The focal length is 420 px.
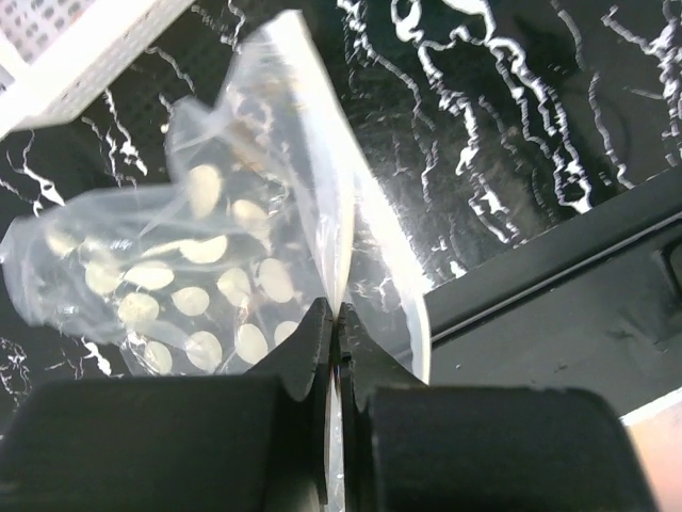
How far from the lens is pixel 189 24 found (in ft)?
0.956

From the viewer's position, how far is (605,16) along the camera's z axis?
296 millimetres

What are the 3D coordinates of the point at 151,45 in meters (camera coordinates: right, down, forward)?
(-0.136, -0.153, 0.293)

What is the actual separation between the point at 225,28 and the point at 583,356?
0.362 m

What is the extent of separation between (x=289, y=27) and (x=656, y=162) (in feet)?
0.949

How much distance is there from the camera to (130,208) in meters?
0.302

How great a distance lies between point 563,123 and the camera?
0.304 m

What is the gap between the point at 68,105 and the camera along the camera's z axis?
0.264m

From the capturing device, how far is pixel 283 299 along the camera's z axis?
0.311m

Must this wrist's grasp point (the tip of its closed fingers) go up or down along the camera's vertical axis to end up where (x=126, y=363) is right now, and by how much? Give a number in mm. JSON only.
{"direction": "down", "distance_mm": 60}

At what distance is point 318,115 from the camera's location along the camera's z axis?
0.300 m

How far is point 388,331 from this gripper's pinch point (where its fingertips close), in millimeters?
179

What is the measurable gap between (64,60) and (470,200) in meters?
0.259

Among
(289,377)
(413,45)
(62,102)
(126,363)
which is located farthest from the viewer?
(126,363)

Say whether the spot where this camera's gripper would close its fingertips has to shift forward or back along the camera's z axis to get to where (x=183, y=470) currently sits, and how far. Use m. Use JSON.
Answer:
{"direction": "back", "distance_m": 0.114}

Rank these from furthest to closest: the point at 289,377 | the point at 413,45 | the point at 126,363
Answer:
the point at 126,363 → the point at 413,45 → the point at 289,377

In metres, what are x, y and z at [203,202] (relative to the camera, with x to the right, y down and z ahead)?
(-0.101, -0.042, 0.301)

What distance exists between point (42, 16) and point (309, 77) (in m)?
0.187

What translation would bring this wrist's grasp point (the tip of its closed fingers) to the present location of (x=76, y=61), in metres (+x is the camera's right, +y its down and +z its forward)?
(-0.126, -0.114, 0.047)

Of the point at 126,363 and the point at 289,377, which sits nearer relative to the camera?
the point at 289,377

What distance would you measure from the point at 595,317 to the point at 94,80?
1.280 ft

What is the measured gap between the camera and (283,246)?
305mm

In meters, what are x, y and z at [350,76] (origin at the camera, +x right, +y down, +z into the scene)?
(0.005, -0.132, 0.298)

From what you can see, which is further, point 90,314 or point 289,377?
point 90,314

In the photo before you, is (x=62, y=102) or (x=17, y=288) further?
(x=17, y=288)

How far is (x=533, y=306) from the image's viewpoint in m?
0.317

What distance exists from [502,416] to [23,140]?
1.226 feet
